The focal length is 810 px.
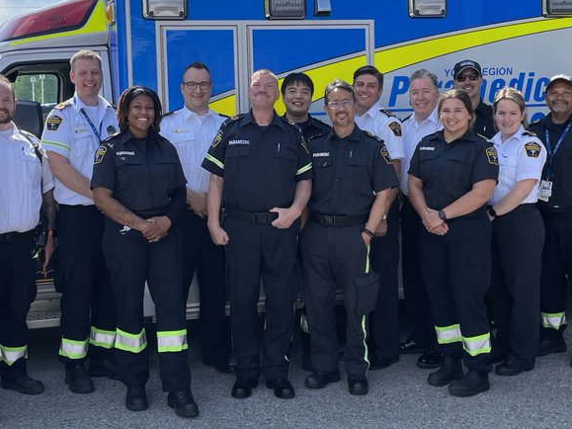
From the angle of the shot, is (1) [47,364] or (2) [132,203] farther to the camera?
(1) [47,364]

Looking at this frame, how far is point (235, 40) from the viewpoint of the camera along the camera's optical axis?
4940 mm

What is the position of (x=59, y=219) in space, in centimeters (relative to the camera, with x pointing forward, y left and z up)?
(446, 127, -3)

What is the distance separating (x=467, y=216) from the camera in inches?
182

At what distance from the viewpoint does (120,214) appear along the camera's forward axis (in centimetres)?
419

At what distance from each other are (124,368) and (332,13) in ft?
8.34

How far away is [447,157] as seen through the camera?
4.57 meters

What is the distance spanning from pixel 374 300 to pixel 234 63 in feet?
5.51

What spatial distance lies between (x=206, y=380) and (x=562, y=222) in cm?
235

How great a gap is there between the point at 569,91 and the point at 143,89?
2.58 meters

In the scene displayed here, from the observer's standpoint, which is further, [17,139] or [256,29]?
[256,29]

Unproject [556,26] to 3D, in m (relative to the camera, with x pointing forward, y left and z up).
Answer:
(5.70, -1.87, 1.31)

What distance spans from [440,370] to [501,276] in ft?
2.32

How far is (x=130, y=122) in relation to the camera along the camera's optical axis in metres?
4.22

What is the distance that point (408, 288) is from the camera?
210 inches

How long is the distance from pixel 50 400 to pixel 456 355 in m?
2.34

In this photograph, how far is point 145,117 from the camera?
13.8 feet

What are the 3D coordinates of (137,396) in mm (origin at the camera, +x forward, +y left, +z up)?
(4361, 803, -980)

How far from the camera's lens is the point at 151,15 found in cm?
473

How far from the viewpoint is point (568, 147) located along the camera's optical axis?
495 cm
